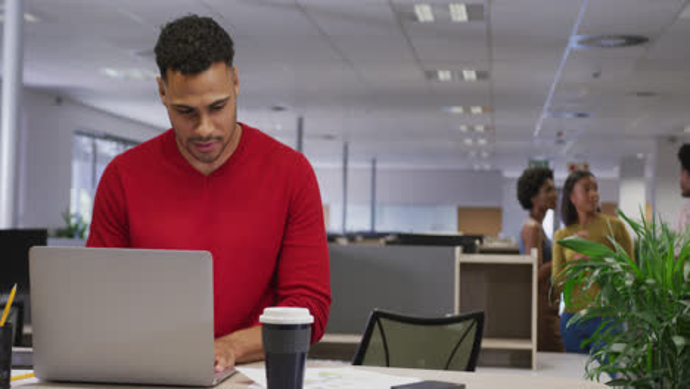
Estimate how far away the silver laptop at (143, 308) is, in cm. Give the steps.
Opposite edges: (30, 313), (213, 319)
True span ≈ 27.0 cm
Span in the image = √((213 − 30)² + (319 − 313)²) = 183 px
Focal length ≈ 820 px
Depth = focal length × true span ÷ span in the image = 820 × 27.0 ÷ 183 = 121.0 cm
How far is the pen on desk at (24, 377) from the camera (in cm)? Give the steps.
Opposite edges: (10, 379), (34, 374)
True span ≈ 3.9 cm
Span in the image = √((34 − 10)² + (379 − 374)²) = 25 px
Depth = focal length × true span ÷ span in the image = 820 × 3.9 ÷ 25 = 127.9 cm
